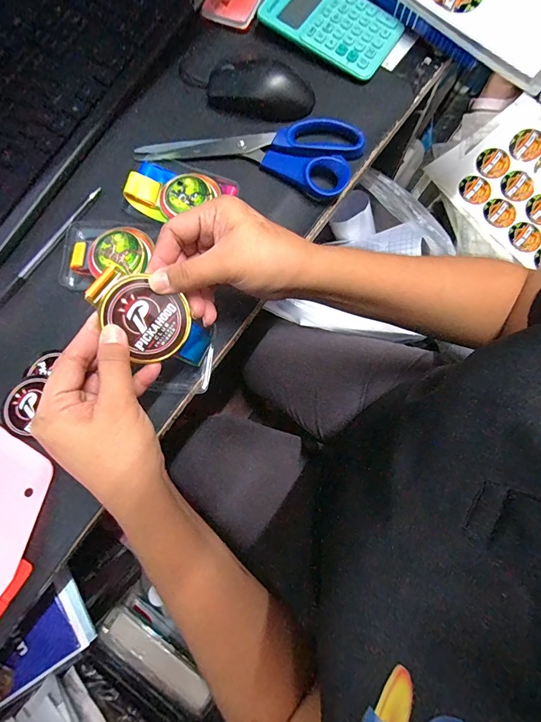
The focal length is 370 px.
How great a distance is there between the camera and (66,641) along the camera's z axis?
0.401 metres

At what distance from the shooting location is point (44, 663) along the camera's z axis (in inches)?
15.57

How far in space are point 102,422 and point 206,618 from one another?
149 mm

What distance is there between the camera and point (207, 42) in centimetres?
43.8

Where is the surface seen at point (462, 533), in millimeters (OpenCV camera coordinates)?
(157, 141, 303)

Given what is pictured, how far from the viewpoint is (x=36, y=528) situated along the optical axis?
0.308 meters

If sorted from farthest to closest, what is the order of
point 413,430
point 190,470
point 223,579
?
point 190,470 > point 413,430 > point 223,579

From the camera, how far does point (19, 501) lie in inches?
12.18

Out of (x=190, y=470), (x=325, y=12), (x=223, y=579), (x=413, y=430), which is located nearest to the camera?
(x=223, y=579)

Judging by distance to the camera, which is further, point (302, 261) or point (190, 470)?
point (190, 470)

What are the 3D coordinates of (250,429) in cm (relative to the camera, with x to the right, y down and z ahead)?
(-3.3, 11.3, 61.2)

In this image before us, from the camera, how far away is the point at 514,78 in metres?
0.406

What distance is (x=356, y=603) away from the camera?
0.299 meters

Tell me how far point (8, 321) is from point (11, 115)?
0.213m

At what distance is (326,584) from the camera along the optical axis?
1.035 ft

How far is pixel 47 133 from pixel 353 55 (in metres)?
0.342

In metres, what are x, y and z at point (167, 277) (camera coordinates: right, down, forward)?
(-0.074, -0.059, 0.264)

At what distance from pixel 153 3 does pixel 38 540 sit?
0.579 metres

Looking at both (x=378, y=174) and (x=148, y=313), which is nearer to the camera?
(x=148, y=313)

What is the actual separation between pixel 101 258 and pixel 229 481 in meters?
0.344

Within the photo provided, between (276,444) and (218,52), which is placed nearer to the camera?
(218,52)

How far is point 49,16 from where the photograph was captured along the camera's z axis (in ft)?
1.304

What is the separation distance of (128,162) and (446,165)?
59.8cm
